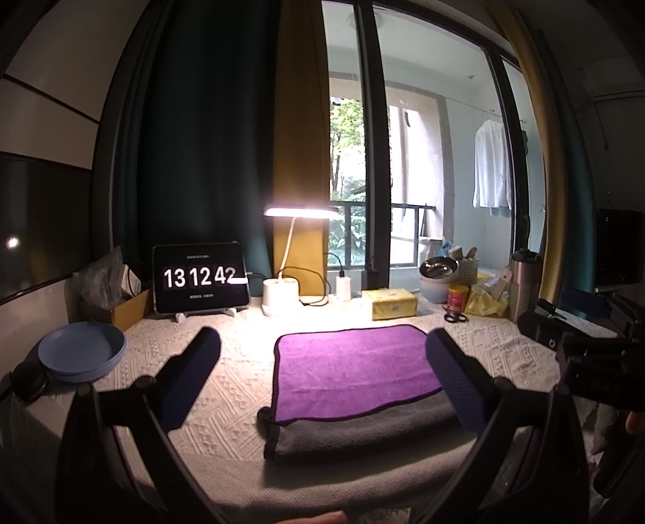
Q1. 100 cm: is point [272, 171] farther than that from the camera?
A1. No

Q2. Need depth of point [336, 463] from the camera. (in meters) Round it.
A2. About 0.18 m

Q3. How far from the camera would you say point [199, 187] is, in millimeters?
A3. About 589 mm

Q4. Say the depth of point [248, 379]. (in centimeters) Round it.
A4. About 33 cm

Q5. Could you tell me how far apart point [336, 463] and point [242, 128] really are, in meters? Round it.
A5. About 0.69 m

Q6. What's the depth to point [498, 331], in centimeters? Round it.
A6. About 43 cm

